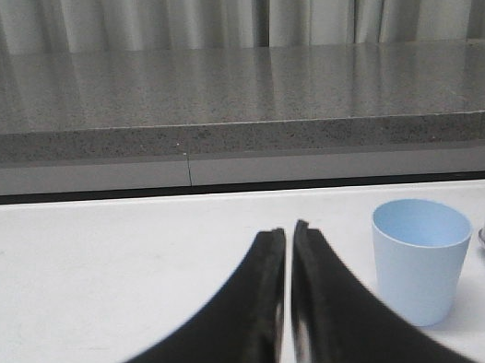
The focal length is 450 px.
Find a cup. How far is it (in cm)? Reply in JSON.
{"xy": [420, 259], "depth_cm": 32.9}
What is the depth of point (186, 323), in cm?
7.1
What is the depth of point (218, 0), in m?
1.129
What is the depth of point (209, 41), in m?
1.141
